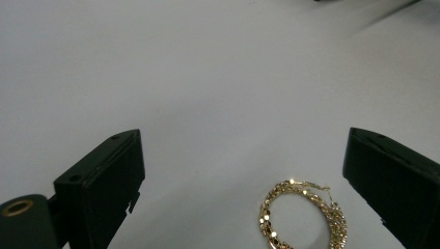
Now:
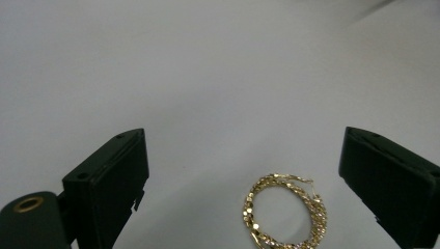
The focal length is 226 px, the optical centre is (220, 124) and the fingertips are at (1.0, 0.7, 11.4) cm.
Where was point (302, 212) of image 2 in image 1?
[319, 220]
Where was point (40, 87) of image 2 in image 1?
[45, 89]
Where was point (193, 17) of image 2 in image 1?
[199, 22]
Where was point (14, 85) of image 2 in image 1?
[17, 86]
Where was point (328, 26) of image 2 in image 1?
[333, 36]
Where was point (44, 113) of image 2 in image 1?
[49, 114]
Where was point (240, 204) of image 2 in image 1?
[255, 211]
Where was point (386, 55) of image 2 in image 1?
[391, 65]
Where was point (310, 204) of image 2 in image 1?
[327, 213]
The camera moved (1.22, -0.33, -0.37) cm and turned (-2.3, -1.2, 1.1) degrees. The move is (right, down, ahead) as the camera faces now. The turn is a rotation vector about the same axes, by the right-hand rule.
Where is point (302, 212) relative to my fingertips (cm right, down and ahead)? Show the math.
In image 1: (319, 220)
Lens distortion: small
Without the rotation = (319, 220) rotated by (2.3, 1.2, -1.1) degrees = (325, 208)
Shift in x = 325 - 302 = 23 px
Pixels from centre = 325 - 220 = 105 px
Depth = (focal length * move right - pixels from centre * move ahead) / shift = (226 * 1.22 - 105 * (-0.37)) / 23 = (275.72 - (-38.85)) / 23 = 314.57 / 23 = 13.7 cm
Right of the camera = (x - centre x) * depth / focal length = (302 - 220) * 13.7 / 226 = 5.0 cm
Down from the camera = (y - centre y) * depth / focal length = (212 - 124) * 13.7 / 226 = 5.3 cm
Offset = (right, down, depth) - fingertips = (5.0, 5.3, 13.7) - (1.0, 0.7, 11.4) = (4.0, 4.6, 2.3) cm
Between the fingers? no
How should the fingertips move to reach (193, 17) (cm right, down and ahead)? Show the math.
In image 1: (199, 22)
Lens distortion: small
Without the rotation = (199, 22) rotated by (2.3, 1.2, -1.1) degrees = (201, 11)
Shift in x = 201 - 193 = 8 px, too small to triangulate
Estimated depth ~ 25.4 cm
Right of the camera ~ -3.0 cm
Down from the camera ~ -12.2 cm
Offset = (right, down, depth) - fingertips = (-3.0, -12.2, 25.4) - (1.0, 0.7, 11.4) = (-4.0, -12.9, 14.0) cm
Between the fingers? no
